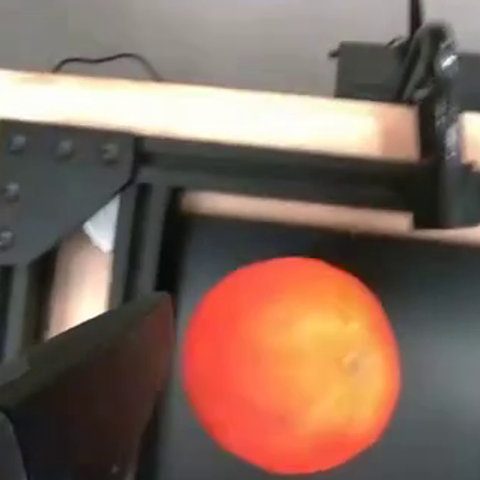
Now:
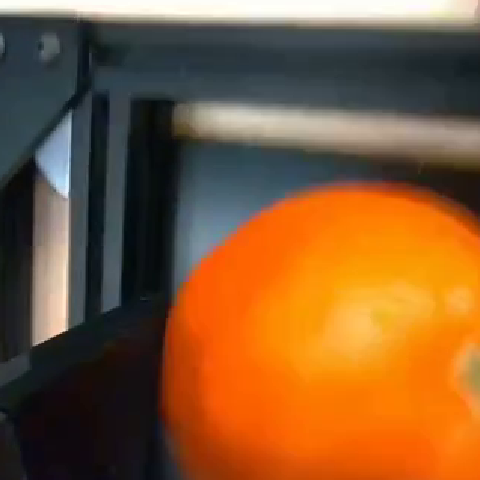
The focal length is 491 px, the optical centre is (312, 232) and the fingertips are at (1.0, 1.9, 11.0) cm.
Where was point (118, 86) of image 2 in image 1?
[155, 179]
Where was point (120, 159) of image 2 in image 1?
[155, 226]
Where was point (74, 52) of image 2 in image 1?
[129, 155]
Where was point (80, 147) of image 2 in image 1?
[125, 218]
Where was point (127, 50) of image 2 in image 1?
[164, 157]
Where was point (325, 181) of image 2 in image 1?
[289, 244]
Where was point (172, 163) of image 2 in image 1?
[184, 231]
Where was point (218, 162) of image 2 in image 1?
[217, 231]
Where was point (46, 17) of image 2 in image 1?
[110, 131]
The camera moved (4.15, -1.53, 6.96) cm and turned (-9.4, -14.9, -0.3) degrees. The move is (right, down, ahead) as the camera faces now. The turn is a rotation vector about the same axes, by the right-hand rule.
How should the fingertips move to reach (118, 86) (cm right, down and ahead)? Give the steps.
In image 1: (155, 179)
Lens distortion: small
Corrected for the turn = (155, 179) rotated by (9.4, 14.9, 0.3) degrees = (286, 99)
Parallax in x = 286 − 118 = 168 px
Pixels from centre = 286 − 312 = -26 px
Depth = (focal length × move right − pixels from centre × move ahead) / parallax = (491 × 4.15 − (-26) × 6.96) / 168 = (2037.65 − (-180.96)) / 168 = 2218.61 / 168 = 13.2 cm
Right of the camera = (x − centre x) × depth / focal length = (118 − 312) × 13.2 / 491 = -5.2 cm
Down from the camera = (y − centre y) × depth / focal length = (86 − 232) × 13.2 / 491 = -3.9 cm
From the fingertips = (right, down, depth) − fingertips = (-5.2, -3.9, 13.2) − (1.0, 1.9, 11.0) = (-6.2, -5.8, 2.2) cm
Between the fingers? no
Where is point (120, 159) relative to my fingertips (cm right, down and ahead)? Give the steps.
In image 1: (155, 226)
Lens distortion: small
Corrected for the turn = (155, 226) rotated by (9.4, 14.9, 0.3) degrees = (287, 146)
Parallax in x = 287 − 120 = 167 px
Pixels from centre = 287 − 312 = -25 px
Depth = (focal length × move right − pixels from centre × move ahead) / parallax = (491 × 4.15 − (-25) × 6.96) / 167 = (2037.65 − (-174)) / 167 = 2211.65 / 167 = 13.2 cm
Right of the camera = (x − centre x) × depth / focal length = (120 − 312) × 13.2 / 491 = -5.2 cm
Down from the camera = (y − centre y) × depth / focal length = (159 − 232) × 13.2 / 491 = -2.0 cm
From the fingertips = (right, down, depth) − fingertips = (-5.2, -2.0, 13.2) − (1.0, 1.9, 11.0) = (-6.2, -3.9, 2.2) cm
Between the fingers? no
